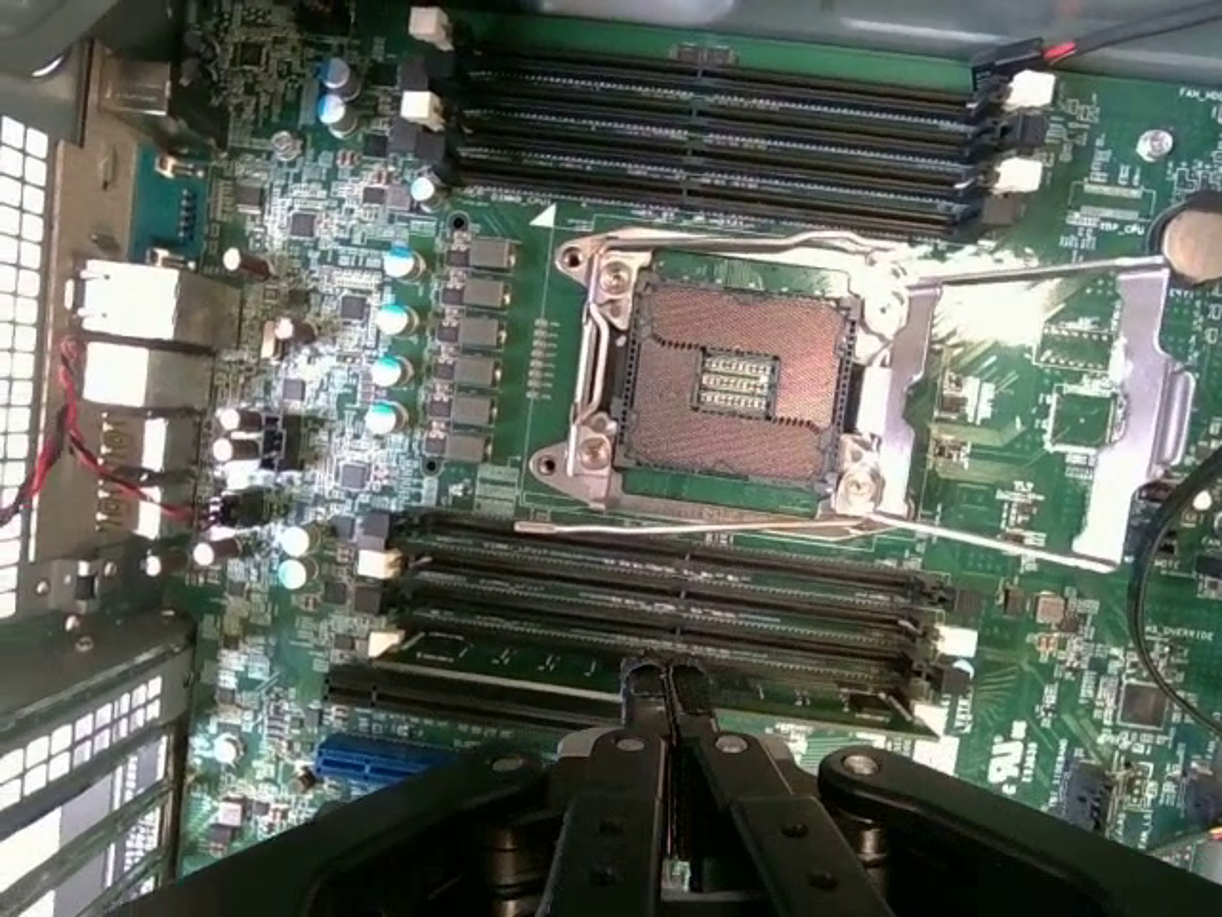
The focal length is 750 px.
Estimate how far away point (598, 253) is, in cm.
19.6
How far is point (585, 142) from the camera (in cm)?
19.7
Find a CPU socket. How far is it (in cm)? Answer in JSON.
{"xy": [736, 383], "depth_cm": 20.0}
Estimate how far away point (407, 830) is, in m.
0.086
